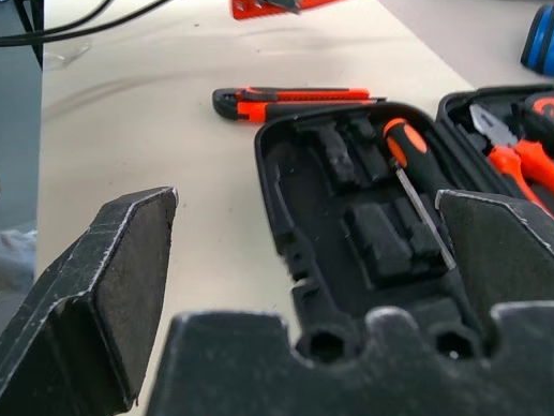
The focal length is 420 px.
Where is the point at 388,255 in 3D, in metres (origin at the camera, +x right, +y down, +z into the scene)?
(0.062, 0.026, 0.232)

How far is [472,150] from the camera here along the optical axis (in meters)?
0.278

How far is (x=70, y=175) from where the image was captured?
291mm

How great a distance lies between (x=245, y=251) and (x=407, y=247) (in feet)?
0.307

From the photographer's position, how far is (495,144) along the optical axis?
0.946ft

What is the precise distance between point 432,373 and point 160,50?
409mm

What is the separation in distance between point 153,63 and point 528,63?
350 mm

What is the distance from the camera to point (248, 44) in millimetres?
403

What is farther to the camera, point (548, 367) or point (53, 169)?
point (53, 169)

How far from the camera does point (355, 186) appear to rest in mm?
276

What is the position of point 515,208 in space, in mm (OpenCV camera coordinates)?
(43, 0, 74)

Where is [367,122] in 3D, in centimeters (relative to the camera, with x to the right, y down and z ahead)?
(6.6, -6.3, 30.3)

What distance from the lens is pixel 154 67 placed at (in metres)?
0.378

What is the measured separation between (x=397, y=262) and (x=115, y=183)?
0.192m

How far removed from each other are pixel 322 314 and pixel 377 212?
0.076m

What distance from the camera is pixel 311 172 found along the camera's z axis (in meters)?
0.288

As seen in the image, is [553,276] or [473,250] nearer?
[553,276]

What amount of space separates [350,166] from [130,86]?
8.32 inches

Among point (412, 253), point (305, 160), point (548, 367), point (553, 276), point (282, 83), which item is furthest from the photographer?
point (282, 83)

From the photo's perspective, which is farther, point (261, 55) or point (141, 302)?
point (261, 55)

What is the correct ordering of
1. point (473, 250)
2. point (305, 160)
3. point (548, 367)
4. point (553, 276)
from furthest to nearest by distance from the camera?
1. point (305, 160)
2. point (473, 250)
3. point (553, 276)
4. point (548, 367)

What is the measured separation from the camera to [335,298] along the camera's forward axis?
0.222 metres

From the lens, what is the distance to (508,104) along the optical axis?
322 mm
